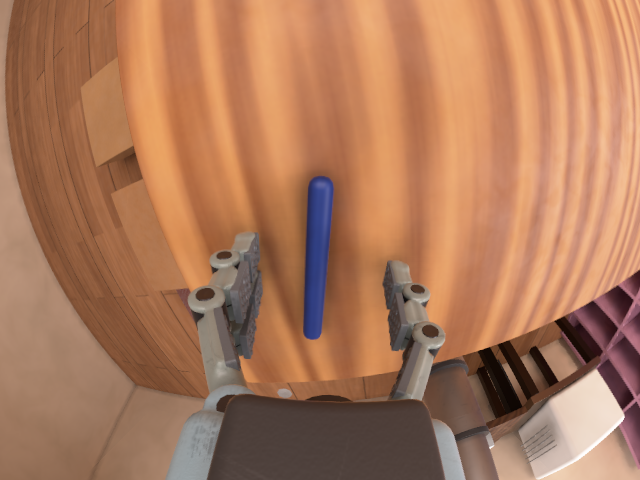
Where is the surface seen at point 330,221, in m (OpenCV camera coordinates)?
(0.006, -0.010, 0.135)

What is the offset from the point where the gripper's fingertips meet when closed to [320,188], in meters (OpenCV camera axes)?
(-0.001, -0.047, -0.021)

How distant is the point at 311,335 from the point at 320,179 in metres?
0.11

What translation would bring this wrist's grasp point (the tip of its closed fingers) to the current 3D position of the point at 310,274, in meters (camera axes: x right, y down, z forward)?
(-0.007, 0.000, 0.003)

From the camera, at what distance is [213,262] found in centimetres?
10.7

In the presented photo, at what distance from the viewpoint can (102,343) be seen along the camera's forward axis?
156.4 cm

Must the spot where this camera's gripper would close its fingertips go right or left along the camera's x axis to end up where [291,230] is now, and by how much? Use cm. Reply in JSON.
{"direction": "left", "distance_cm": 1.9}

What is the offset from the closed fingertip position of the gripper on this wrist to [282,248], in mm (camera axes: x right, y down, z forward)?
(-25, -15, 11)

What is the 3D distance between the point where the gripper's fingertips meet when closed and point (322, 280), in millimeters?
7

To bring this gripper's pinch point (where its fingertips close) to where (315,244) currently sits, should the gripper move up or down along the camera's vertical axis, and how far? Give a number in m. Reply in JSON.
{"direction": "up", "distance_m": 0.018}

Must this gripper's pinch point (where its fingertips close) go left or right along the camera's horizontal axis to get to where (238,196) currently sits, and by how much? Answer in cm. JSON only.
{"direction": "left", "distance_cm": 5.0}

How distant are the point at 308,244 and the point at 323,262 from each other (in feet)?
0.05

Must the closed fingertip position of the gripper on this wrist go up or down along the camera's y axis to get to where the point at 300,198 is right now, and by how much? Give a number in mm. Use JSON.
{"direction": "up", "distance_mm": 44}

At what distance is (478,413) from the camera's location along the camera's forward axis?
407mm

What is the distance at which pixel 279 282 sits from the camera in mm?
167

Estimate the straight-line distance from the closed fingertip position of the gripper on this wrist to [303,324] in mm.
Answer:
51

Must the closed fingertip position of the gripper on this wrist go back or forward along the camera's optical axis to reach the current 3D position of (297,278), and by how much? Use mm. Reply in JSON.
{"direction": "forward", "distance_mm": 21}

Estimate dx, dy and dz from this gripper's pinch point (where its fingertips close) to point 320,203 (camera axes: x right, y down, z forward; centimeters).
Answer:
(-0.1, -3.9, -1.7)

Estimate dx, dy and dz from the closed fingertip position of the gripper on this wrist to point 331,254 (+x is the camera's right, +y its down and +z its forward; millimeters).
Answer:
(6, -11, 12)
